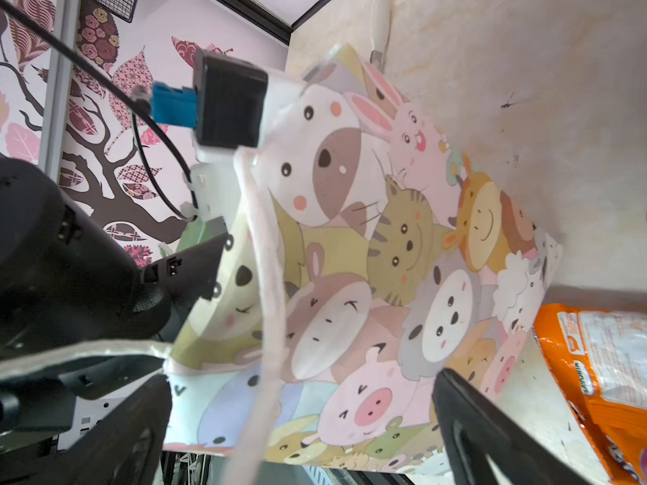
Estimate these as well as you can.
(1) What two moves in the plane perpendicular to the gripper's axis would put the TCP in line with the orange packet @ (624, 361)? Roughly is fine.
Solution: 22 centimetres to the right and 7 centimetres down
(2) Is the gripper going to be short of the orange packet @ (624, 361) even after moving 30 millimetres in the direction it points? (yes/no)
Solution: Yes
